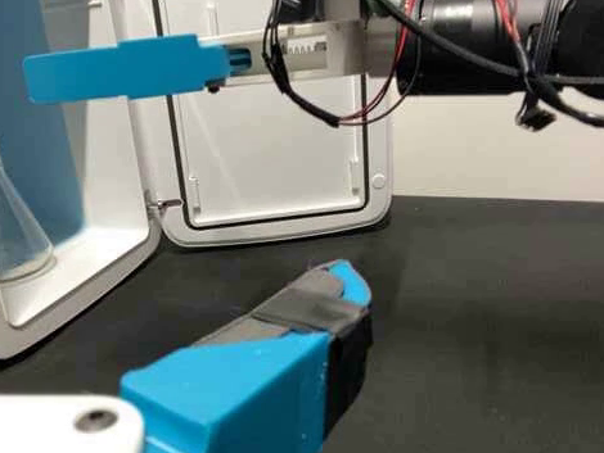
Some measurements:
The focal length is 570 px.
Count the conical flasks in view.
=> One flask.
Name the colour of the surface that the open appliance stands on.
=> The surface is black.
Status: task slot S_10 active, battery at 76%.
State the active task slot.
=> S_10
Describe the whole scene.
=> A white cabinet-like appliance stands open on a dark surface, with a clear conical flask at the left edge. A robot arm with a flat blue finger and exposed wires reaches in from the upper right. In the foreground is a blue gripper finger wrapped in dark tape.
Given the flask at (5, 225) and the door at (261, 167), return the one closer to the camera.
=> flask
